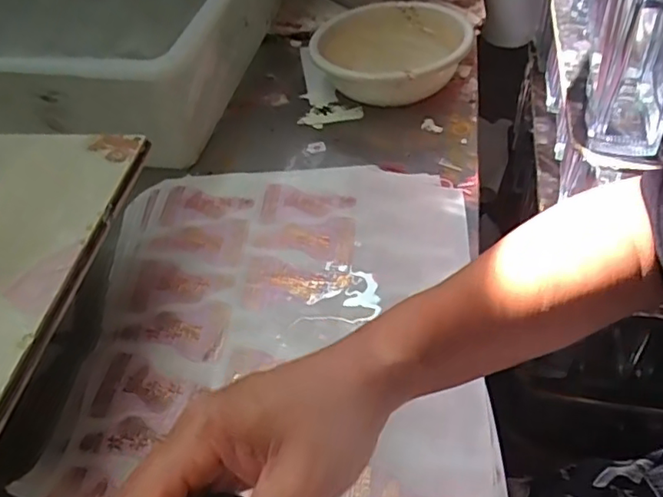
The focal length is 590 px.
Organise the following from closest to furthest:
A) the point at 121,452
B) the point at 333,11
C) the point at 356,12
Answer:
the point at 121,452 < the point at 356,12 < the point at 333,11

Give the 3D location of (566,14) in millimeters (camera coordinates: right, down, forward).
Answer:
(271, -270, 667)

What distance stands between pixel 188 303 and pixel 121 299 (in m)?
0.06

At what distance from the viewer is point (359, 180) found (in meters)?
0.62

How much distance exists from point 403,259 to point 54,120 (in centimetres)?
38.4

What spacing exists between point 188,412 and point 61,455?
0.29 metres

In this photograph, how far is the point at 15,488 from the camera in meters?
0.41

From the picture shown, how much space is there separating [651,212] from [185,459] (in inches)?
10.81

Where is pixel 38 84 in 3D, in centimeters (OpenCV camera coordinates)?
(-28.2, -15.8, 58.0)

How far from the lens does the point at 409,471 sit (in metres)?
0.41

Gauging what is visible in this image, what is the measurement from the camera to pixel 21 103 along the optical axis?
1.980 feet

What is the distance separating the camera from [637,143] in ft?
1.62

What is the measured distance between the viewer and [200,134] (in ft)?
2.19

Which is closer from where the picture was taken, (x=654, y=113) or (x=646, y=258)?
(x=646, y=258)

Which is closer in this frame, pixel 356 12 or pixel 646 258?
pixel 646 258

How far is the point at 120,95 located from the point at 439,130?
0.34m

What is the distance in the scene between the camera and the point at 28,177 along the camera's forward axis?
1.543ft

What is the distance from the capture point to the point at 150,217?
0.61 m

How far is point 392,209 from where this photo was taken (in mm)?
586

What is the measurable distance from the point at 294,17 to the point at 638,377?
0.70 meters

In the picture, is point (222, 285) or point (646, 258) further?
point (222, 285)

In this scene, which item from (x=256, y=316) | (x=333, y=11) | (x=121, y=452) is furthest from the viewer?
(x=333, y=11)

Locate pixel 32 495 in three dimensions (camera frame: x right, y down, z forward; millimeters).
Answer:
(-205, 170, 417)
